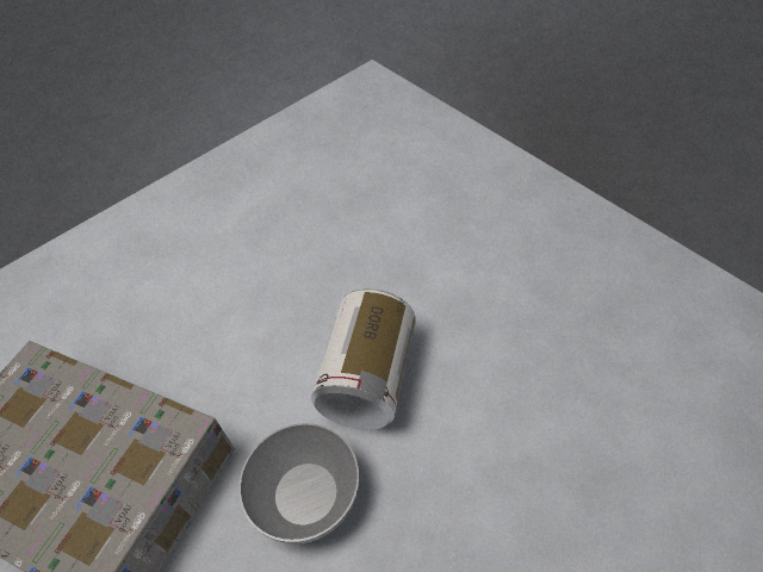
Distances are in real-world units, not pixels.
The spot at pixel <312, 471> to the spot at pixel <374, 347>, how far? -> 12 cm
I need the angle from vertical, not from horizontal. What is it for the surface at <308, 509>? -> 90°
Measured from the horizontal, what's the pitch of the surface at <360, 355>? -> 6°
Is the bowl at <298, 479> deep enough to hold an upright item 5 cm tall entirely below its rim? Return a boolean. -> False
